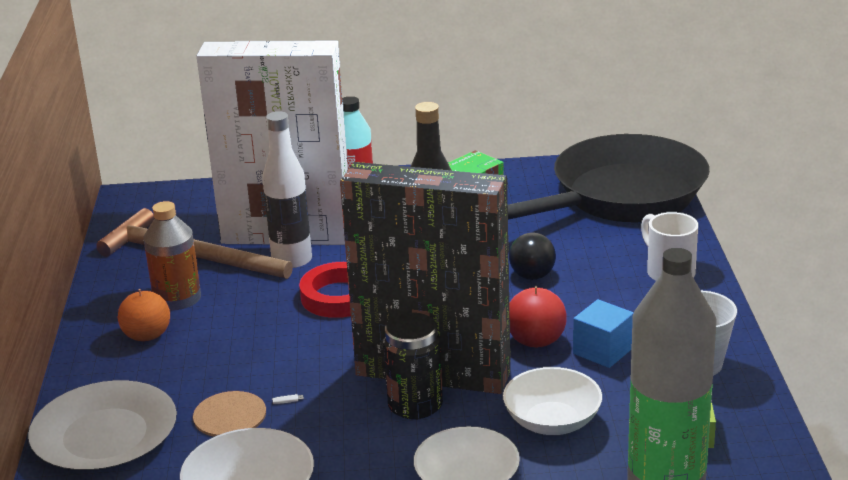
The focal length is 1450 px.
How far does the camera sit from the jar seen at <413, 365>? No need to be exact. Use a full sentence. The image puts the jar seen at <413, 365> at a depth of 1.7 m.
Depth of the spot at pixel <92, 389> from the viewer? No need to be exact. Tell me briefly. The spot at pixel <92, 389> sits 1.8 m from the camera.
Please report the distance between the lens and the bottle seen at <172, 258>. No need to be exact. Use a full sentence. The range from the camera to the bottle seen at <172, 258> is 2.0 m.
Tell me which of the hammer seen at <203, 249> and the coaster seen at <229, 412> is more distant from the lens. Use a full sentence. Comparing how far the hammer seen at <203, 249> and the coaster seen at <229, 412> are from the camera, the farther is the hammer.
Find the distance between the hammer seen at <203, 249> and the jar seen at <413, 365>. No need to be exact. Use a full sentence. The actual distance between the hammer seen at <203, 249> and the jar seen at <413, 365> is close to 0.5 m.
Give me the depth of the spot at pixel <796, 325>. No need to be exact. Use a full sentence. The estimated depth of the spot at pixel <796, 325> from the camera is 3.6 m.
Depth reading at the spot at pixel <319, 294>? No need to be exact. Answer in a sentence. The distance from the camera to the spot at pixel <319, 294> comes out to 2.0 m.
